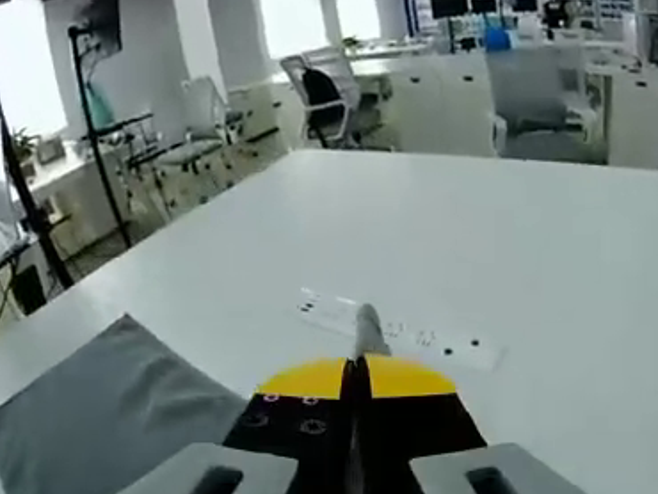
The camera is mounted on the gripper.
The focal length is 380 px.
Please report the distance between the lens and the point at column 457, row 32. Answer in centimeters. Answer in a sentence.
From the viewpoint of this photo, the point at column 457, row 32 is 489.1 cm away.
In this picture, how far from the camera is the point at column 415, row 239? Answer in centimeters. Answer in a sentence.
From where the picture was taken, the point at column 415, row 239 is about 61.0 cm away.
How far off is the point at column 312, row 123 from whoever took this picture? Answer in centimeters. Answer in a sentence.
Looking through the camera, the point at column 312, row 123 is about 235.5 cm away.
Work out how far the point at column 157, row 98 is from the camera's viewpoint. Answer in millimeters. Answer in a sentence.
The range from the camera to the point at column 157, row 98 is 4225 mm.
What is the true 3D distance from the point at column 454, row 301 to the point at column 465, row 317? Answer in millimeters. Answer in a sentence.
Going straight from the point at column 454, row 301 to the point at column 465, row 317 covers 33 mm.
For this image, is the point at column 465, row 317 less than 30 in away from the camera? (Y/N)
Y.
